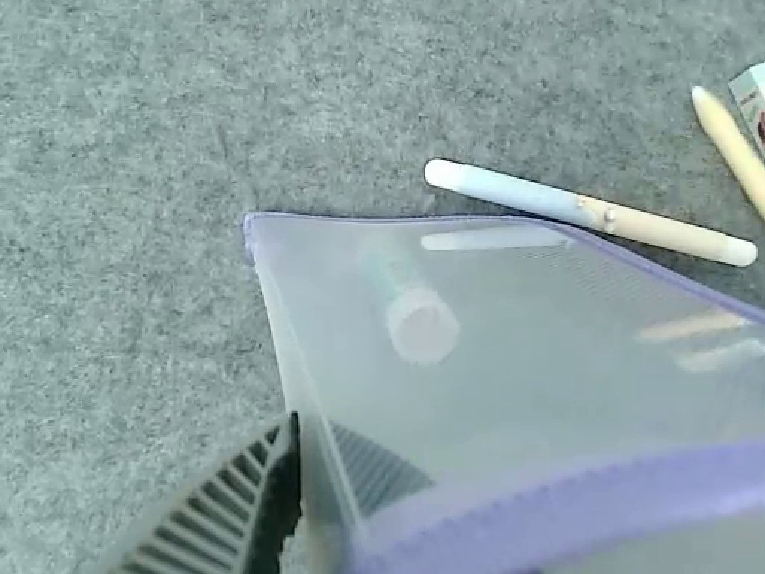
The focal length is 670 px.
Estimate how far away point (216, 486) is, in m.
0.109
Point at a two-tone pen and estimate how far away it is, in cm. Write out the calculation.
Pixel: (582, 213)
Endpoints: (425, 169), (756, 257)
Size in the image = √((756 - 425)² + (257 - 169)²) = 342 px
Physical size ≈ 14.3 cm
Depth = focal length × physical size / size in the image = 670 × 14.3 / 342 = 28.0 cm
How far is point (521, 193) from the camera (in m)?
0.277
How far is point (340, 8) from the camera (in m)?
0.288
